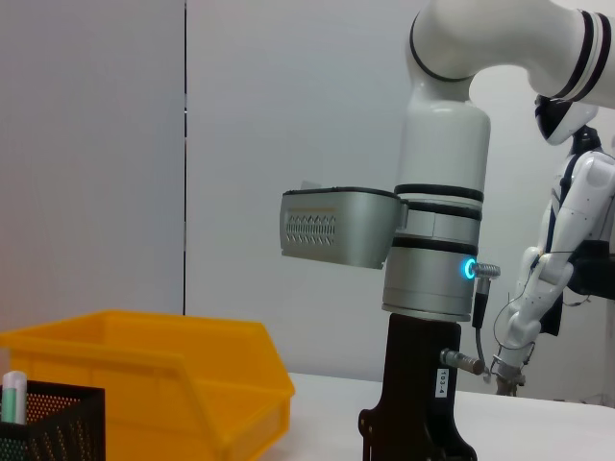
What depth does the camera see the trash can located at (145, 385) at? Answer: The depth is 0.449 metres.
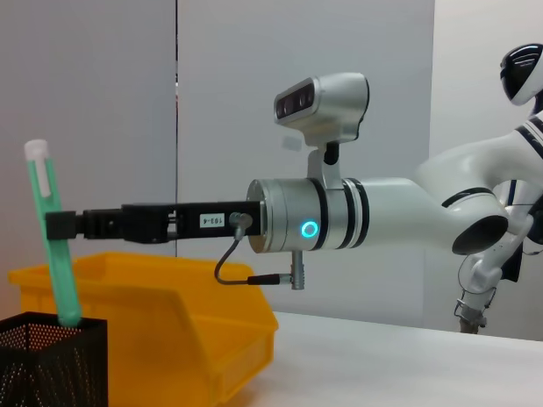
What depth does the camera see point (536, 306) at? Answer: The depth is 2.389 metres.
